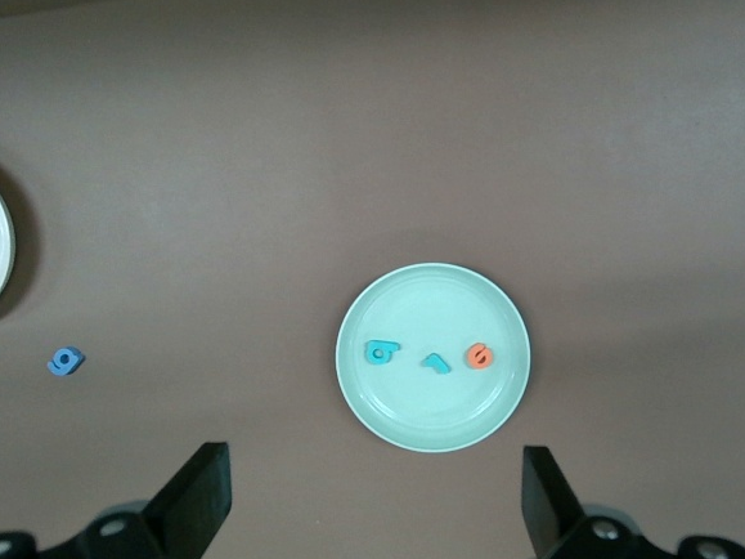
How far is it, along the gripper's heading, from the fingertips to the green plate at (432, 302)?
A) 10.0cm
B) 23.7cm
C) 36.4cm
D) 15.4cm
C
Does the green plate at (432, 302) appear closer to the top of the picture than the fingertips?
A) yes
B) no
A
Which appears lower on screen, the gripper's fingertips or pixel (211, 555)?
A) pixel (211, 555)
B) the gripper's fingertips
A
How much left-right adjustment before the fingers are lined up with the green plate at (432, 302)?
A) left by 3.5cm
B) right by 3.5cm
B
